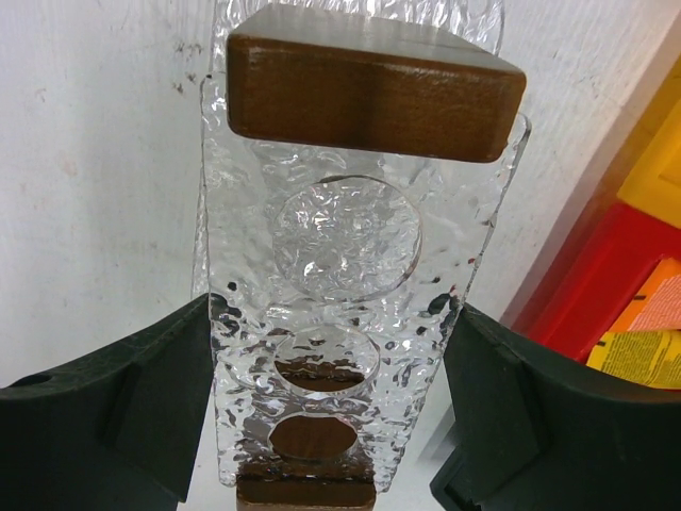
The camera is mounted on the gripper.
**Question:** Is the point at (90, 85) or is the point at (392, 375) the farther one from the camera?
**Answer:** It's the point at (90, 85).

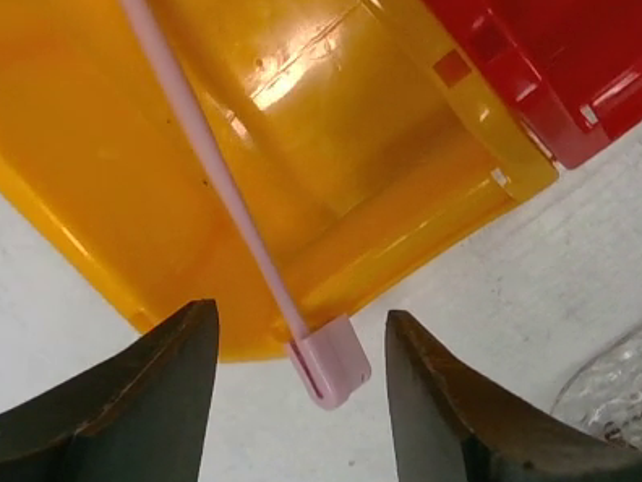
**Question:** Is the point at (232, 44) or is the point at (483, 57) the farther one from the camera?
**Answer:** It's the point at (232, 44).

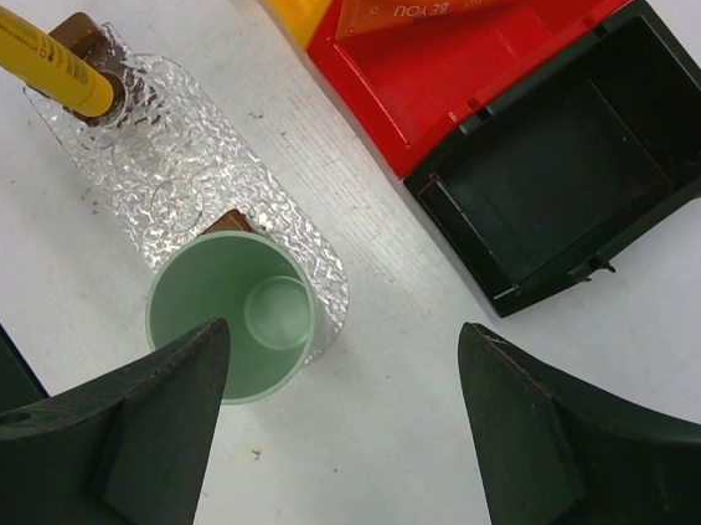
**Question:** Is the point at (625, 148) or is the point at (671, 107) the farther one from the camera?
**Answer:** It's the point at (625, 148).

